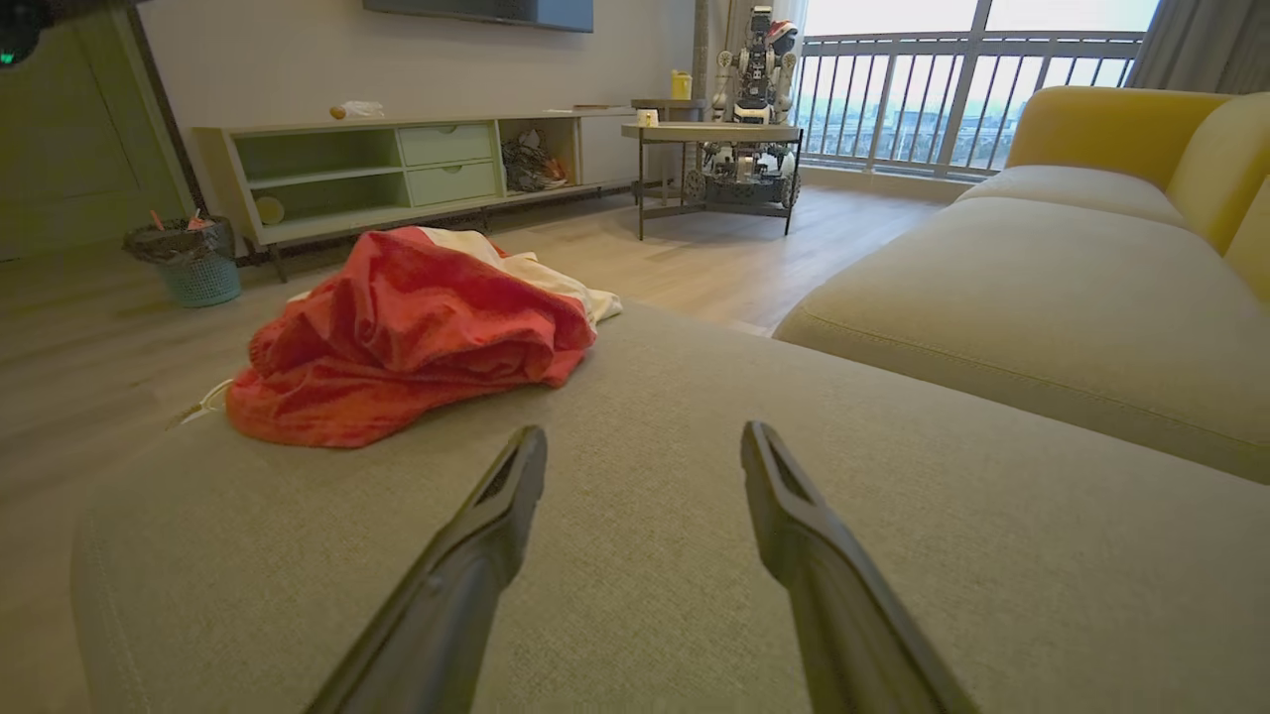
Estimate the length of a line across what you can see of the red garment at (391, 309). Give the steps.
Physical size ≈ 11.9 cm
Edge pixels: (368, 232), (422, 411)
Size in pixels = √((422 - 368)² + (411 - 232)²) = 187 px
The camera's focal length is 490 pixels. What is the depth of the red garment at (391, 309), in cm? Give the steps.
Depth = focal length × physical size / size in pixels = 490 × 11.9 / 187 = 31.2 cm
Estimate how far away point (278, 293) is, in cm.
166.5
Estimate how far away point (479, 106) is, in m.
2.417
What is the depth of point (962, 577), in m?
0.211
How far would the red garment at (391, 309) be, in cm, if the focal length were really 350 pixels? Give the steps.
Depth = focal length × physical size / size in pixels = 350 × 11.9 / 187 = 22.3 cm
